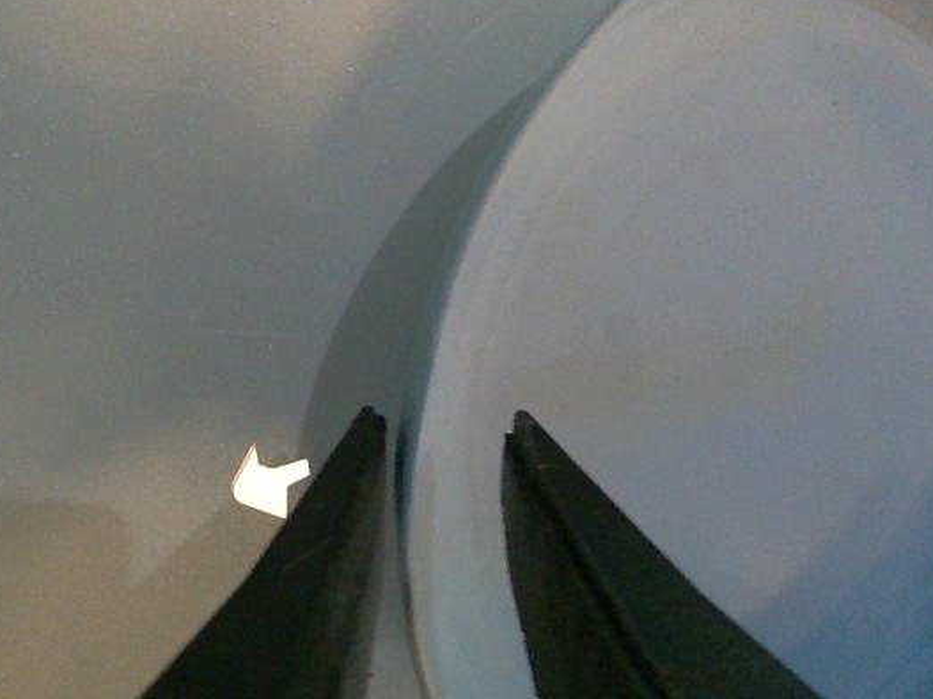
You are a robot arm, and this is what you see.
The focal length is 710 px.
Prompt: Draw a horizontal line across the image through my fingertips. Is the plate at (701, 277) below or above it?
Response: above

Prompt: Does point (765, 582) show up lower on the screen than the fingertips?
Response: yes

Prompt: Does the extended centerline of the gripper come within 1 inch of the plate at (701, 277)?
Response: no

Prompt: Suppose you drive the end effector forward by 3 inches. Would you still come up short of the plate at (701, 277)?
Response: no

